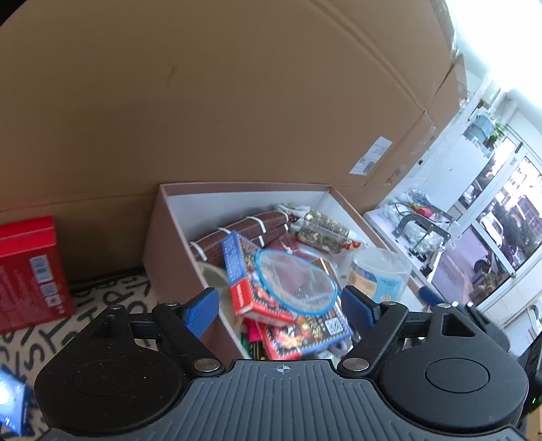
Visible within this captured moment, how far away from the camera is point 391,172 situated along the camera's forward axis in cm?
60.1

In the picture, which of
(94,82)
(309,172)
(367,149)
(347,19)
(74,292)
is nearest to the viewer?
(94,82)

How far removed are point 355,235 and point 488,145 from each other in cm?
160.8

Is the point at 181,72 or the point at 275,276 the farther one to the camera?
the point at 275,276

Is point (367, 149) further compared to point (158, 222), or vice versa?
point (367, 149)

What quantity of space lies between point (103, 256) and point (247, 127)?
203 mm

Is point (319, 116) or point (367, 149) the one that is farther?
point (367, 149)

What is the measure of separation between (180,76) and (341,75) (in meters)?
0.17

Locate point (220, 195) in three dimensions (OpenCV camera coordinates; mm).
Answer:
(-66, -38, 270)

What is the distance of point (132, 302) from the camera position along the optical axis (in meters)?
0.23

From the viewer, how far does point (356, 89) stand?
25.8 cm

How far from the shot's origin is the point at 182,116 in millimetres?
174

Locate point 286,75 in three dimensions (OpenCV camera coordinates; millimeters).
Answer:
(5, -138, 196)

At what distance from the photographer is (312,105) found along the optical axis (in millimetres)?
246

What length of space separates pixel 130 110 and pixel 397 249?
71.8 centimetres

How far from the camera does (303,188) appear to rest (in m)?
0.37

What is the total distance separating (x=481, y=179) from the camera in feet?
5.58

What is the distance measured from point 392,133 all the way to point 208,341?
43.4cm

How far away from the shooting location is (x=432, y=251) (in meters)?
0.75

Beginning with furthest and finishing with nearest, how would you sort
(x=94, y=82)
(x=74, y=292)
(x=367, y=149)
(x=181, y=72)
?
(x=367, y=149) → (x=74, y=292) → (x=181, y=72) → (x=94, y=82)

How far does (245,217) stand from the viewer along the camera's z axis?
32.5 cm

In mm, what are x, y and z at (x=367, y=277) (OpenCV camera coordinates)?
(107, 58, 300)

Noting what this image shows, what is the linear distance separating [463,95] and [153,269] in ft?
2.65
